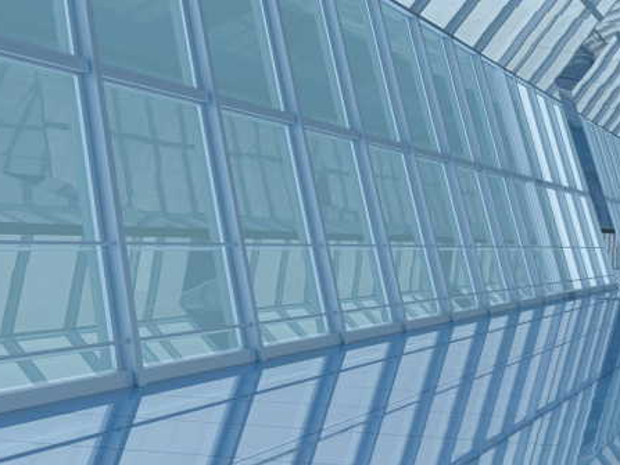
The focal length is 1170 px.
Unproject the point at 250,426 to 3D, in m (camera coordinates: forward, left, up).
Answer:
(7.25, 0.30, -1.00)

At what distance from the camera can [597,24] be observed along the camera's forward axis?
15358 millimetres

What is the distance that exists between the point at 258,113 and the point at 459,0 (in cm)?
502

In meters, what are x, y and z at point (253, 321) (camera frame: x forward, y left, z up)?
(10.97, 0.46, -0.69)

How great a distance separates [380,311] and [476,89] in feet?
31.4

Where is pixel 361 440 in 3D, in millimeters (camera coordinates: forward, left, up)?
(6788, -291, -1026)

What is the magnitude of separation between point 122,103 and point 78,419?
108 ft

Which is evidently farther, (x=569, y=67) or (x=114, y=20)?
(x=114, y=20)

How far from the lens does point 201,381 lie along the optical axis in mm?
9442

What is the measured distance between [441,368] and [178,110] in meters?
28.3

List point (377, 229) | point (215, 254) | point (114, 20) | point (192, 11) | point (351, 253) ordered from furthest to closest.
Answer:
point (114, 20) > point (215, 254) > point (351, 253) > point (377, 229) > point (192, 11)

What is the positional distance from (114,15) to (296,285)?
13728mm

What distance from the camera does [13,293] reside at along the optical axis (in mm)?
42228

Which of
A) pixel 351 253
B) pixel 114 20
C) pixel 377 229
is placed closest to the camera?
pixel 377 229

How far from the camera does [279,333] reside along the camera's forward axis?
33.3 meters

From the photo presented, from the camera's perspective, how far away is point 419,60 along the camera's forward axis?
18.8 metres

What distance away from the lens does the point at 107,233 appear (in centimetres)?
927

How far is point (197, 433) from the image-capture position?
7.00 meters

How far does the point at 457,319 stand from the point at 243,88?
803 inches

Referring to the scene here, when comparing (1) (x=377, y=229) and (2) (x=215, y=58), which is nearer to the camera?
(1) (x=377, y=229)

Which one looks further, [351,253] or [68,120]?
[68,120]

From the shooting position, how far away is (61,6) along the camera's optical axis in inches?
1698

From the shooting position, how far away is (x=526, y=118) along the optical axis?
24.7 metres
